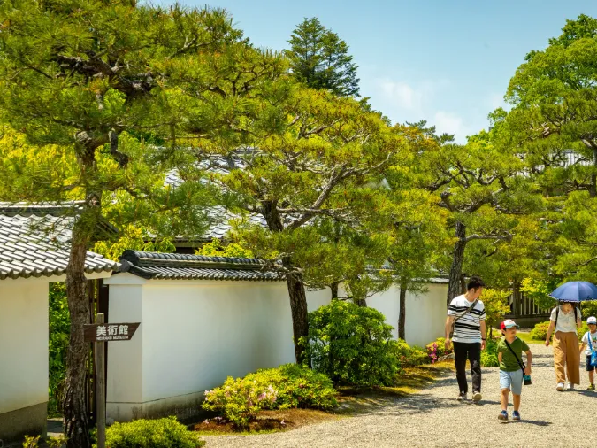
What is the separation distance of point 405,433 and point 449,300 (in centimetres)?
1206

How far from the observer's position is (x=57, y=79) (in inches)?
340

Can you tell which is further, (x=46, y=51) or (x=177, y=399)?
(x=177, y=399)

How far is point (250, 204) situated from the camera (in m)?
14.3

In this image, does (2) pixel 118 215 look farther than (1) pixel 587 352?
No

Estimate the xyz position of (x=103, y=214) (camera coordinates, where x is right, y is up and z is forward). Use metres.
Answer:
(-2.01, 0.10, 8.82)

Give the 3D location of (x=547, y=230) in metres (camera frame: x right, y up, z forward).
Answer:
(7.87, -0.21, 26.88)

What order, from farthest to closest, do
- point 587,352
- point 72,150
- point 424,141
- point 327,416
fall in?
point 424,141 > point 587,352 > point 327,416 > point 72,150

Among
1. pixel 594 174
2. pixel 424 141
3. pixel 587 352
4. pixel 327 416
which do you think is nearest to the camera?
pixel 327 416

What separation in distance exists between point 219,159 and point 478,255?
13202 millimetres

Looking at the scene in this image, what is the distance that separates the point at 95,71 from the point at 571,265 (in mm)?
19931

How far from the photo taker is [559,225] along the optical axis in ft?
85.3

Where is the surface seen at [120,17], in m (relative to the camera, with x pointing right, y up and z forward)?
(-1.79, 2.08, 8.59)

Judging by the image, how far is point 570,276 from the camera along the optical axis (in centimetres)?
2865

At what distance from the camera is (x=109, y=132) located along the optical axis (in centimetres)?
869

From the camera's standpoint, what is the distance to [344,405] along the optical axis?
13316 mm

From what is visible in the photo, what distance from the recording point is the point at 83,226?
839 centimetres

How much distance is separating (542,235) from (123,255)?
1824cm

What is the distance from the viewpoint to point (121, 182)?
27.7 ft

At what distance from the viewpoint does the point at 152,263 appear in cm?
1218

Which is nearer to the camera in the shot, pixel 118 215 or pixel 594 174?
pixel 118 215

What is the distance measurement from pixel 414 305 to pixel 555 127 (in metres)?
10.0

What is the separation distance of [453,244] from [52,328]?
11.2 m
